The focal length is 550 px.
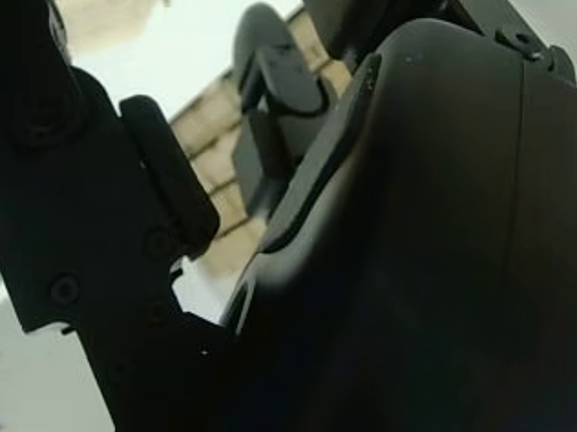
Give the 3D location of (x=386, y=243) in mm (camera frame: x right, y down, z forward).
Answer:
(10, 3, 58)

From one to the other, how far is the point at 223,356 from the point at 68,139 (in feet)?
0.12

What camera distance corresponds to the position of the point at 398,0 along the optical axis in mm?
95

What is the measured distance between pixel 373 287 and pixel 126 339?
0.105 feet

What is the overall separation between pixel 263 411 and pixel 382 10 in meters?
0.07

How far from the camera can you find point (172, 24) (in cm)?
31.2

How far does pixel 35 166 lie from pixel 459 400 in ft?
0.19

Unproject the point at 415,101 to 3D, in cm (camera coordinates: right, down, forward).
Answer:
(1.5, -1.4, 6.5)

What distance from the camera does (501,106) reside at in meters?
0.07

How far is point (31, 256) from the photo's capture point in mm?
69

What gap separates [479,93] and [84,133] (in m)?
0.05

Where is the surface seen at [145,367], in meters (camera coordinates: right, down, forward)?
(-0.018, 0.018, 0.069)

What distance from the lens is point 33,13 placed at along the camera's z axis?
2.94 inches

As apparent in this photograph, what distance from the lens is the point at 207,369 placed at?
7.0cm

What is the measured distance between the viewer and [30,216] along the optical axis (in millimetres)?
70

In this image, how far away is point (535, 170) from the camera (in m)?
0.07

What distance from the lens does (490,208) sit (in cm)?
6.3
